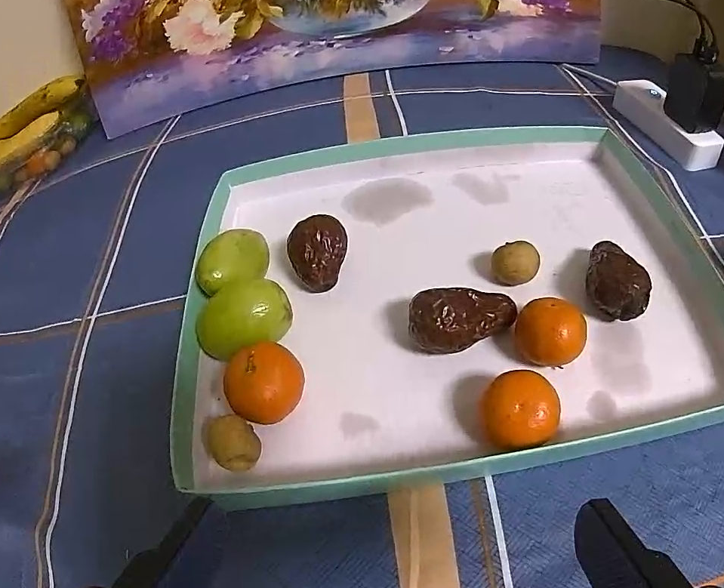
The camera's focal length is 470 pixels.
Looking through the camera, the point at (606, 16) is about 0.487 metres away.
Looking through the camera, the point at (534, 389) is about 0.180 metres away.
Looking through the camera, the point at (83, 364) is about 0.269 metres away.
